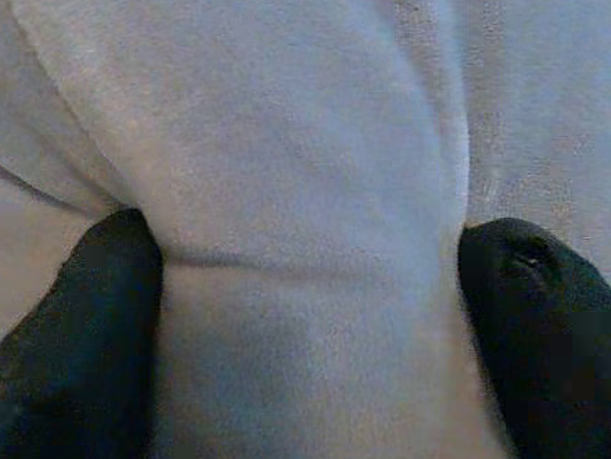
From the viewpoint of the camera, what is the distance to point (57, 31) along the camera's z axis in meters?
0.072

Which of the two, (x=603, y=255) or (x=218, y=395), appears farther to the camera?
(x=603, y=255)

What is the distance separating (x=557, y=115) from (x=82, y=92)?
0.271 ft

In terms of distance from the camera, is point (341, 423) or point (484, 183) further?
point (484, 183)

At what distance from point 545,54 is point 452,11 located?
22mm

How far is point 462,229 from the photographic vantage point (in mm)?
95

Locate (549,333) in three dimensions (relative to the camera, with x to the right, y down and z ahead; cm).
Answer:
(3.1, 1.3, 7.5)

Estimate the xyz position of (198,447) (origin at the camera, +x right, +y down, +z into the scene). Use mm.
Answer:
(-14, 28, 74)

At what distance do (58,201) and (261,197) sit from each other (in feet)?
0.123

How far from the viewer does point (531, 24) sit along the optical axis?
0.333ft

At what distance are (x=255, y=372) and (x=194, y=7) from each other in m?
0.048

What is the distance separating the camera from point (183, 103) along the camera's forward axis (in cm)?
7.4

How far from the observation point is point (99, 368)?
6.6cm

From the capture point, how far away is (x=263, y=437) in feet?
0.237

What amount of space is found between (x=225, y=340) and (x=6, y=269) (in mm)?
49

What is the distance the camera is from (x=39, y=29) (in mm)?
73

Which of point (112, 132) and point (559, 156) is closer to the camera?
point (112, 132)

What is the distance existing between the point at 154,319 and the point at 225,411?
16 millimetres

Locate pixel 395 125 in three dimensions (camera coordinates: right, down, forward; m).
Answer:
(0.013, -0.016, 0.086)

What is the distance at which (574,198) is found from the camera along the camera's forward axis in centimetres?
10.9

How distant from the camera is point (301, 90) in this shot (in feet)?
0.255
